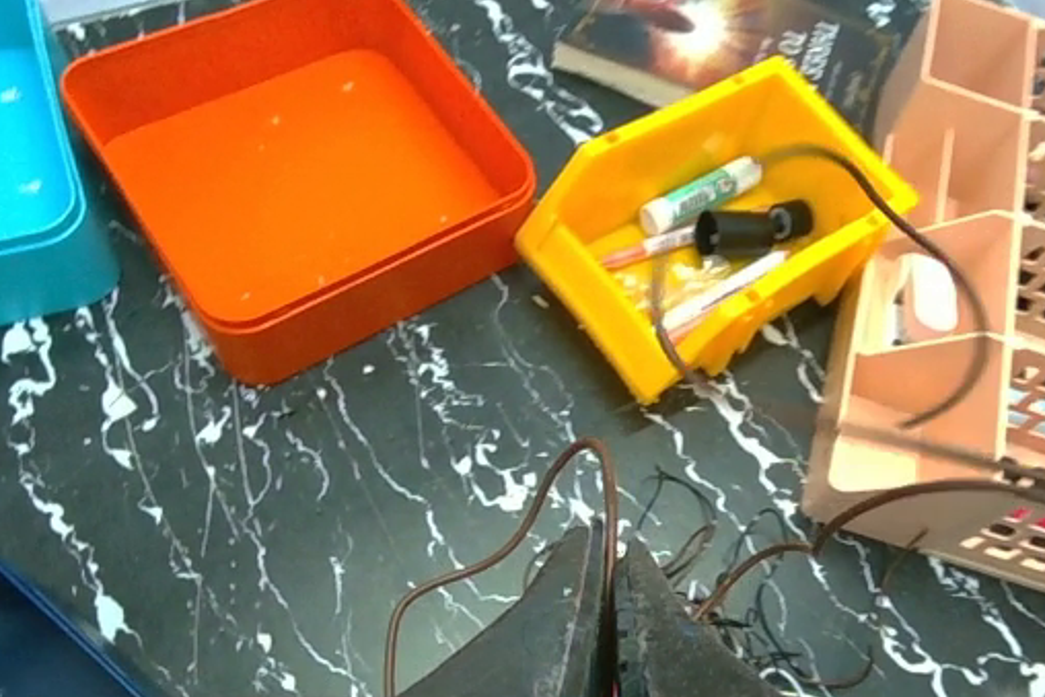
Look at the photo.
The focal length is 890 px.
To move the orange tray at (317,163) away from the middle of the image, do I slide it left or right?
left

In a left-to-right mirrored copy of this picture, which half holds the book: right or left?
left

